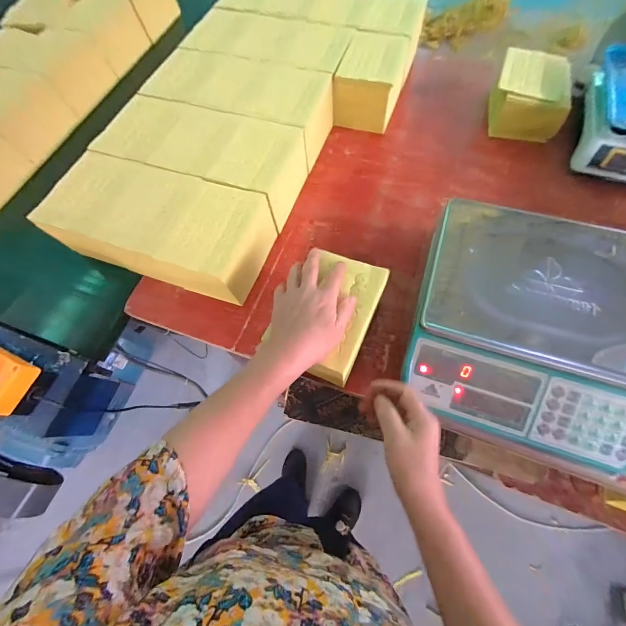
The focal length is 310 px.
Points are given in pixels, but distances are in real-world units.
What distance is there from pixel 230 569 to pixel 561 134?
0.873 m

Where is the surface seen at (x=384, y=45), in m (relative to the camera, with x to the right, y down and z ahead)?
(0.145, -0.544, 0.637)

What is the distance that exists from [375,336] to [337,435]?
860 mm

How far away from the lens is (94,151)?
55.2 cm

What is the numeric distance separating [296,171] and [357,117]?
8.55 inches

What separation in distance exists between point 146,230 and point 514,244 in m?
0.548

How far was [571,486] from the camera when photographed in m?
0.825

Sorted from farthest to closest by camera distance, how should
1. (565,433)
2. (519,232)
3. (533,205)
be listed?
(533,205) > (519,232) > (565,433)

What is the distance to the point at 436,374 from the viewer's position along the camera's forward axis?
423 millimetres

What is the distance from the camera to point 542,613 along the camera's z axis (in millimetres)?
1069

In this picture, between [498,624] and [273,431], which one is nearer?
[498,624]

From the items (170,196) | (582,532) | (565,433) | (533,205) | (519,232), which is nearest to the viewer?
(565,433)

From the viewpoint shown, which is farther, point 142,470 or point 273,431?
point 273,431

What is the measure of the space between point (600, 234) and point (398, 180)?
1.113 feet

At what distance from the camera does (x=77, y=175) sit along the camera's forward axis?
0.531 m

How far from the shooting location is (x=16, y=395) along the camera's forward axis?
43.7 centimetres

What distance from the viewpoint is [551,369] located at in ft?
1.269

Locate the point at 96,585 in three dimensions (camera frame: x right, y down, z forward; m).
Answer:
(-0.143, 0.181, 0.209)

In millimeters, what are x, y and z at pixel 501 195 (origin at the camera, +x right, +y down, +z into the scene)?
(372, -233, 620)

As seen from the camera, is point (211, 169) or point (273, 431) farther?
point (273, 431)

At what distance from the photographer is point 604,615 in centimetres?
103.0

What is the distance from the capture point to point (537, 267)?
435 millimetres

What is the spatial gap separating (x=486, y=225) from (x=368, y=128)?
383 millimetres
